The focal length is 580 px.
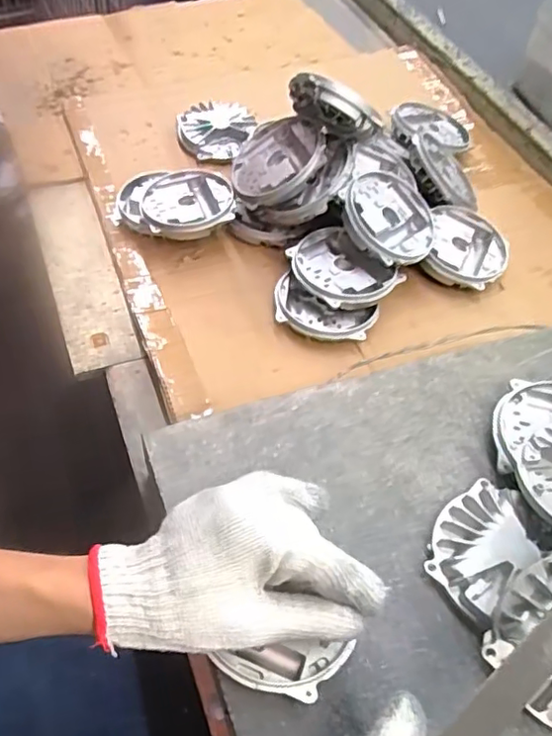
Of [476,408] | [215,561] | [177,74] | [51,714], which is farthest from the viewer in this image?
[177,74]

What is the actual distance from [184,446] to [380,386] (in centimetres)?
17.9

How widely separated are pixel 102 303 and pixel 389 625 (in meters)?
0.451

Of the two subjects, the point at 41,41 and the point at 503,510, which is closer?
the point at 503,510

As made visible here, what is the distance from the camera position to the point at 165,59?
0.986m

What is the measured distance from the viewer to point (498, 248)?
2.401ft

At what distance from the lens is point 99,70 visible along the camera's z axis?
95.4cm

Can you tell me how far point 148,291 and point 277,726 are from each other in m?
0.461

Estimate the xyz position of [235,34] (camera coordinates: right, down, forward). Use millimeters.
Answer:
(-78, -553, 1046)

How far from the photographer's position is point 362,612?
13.12 inches

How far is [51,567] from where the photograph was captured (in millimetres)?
315

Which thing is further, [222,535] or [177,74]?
[177,74]

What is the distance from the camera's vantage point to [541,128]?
35.69 inches

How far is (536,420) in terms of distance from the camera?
49.5cm

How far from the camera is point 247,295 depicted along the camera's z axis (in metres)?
0.653

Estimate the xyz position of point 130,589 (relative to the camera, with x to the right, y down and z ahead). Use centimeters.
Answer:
(-8.2, 12.5, 30.5)

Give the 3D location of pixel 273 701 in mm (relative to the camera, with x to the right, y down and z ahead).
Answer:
(-2, 213, 350)

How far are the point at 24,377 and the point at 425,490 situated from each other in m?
1.285

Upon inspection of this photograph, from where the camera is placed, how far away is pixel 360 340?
0.628 meters

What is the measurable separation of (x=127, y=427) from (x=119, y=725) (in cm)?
26.7

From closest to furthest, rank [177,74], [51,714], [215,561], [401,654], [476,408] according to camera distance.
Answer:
1. [215,561]
2. [401,654]
3. [51,714]
4. [476,408]
5. [177,74]

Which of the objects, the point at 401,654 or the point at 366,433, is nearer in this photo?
the point at 401,654

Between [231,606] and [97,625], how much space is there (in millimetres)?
77
